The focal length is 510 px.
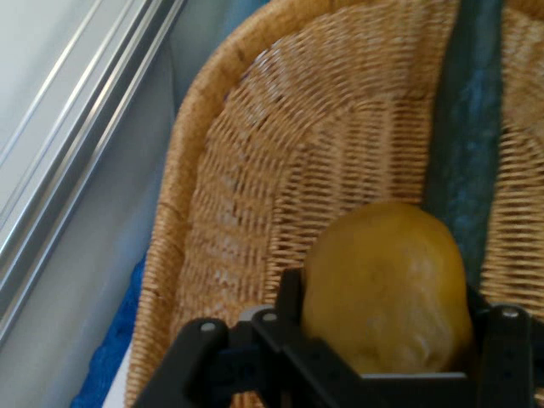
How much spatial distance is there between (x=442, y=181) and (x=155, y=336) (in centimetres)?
15.8

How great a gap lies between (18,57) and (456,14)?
355 mm

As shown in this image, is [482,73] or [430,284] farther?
[482,73]

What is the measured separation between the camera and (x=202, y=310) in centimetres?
27.5

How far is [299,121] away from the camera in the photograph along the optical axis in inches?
13.58

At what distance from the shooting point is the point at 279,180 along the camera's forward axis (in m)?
0.331

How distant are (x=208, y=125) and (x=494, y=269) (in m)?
0.182

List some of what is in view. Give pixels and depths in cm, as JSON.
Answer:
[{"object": "potato", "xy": [387, 285], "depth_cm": 14.3}, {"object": "cucumber", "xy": [463, 127], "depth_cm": 25.7}, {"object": "basket", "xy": [256, 170], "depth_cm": 32.8}]

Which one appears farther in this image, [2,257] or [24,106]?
[24,106]

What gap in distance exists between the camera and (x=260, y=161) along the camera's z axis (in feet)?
1.084

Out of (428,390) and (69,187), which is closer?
(428,390)

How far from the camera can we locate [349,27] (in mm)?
333

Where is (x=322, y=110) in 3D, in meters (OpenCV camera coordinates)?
(0.034, -0.064, 0.349)

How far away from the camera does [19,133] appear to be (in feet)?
1.389

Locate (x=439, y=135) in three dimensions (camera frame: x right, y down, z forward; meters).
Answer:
(0.085, -0.035, 0.264)

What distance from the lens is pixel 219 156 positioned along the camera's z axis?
1.018 ft

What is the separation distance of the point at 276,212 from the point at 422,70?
0.135m

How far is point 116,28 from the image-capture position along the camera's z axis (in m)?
0.472
